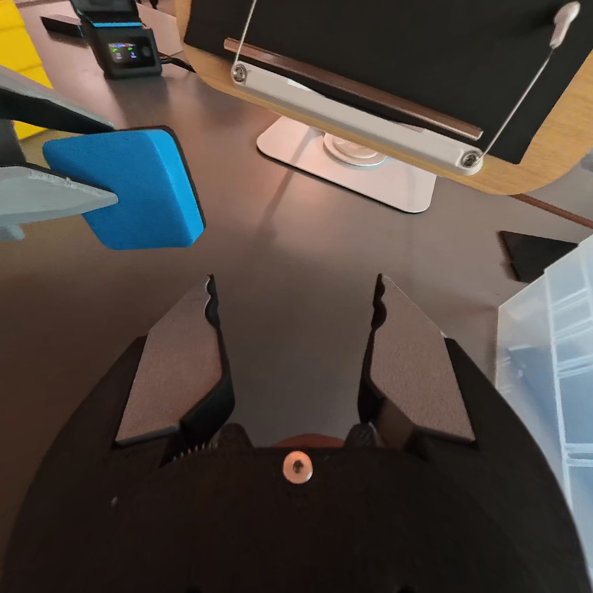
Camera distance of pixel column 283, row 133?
I'd say 32.9 cm.
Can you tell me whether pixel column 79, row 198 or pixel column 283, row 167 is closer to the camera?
Pixel column 79, row 198 sits closer.
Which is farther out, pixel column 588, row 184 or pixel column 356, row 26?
It would be pixel column 588, row 184.
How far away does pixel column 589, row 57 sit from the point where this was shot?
I'd estimate 16.3 cm.
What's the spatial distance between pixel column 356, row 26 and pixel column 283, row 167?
Approximately 13.8 cm.
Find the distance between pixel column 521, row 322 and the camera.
Around 19.4 cm.
